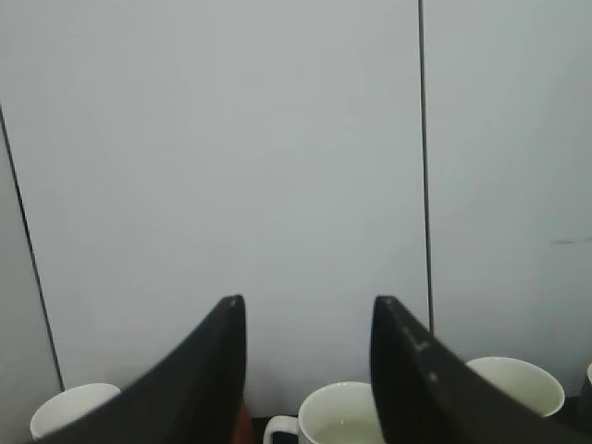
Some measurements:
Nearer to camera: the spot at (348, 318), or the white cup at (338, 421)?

the white cup at (338, 421)

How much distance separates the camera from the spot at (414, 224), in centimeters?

approximately 45.7 cm

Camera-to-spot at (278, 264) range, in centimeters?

approximately 46.8 cm

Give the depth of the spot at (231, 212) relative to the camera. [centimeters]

approximately 45.4 cm

